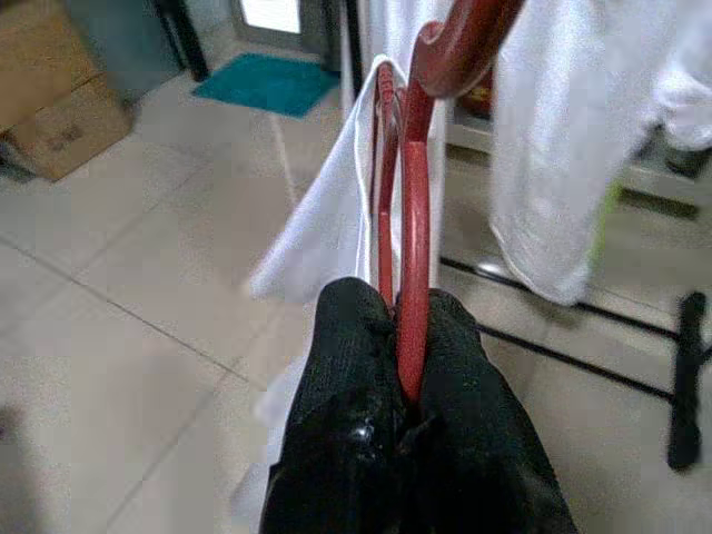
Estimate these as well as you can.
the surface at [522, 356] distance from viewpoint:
0.894m
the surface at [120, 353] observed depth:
0.965m
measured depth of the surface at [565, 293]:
0.725m
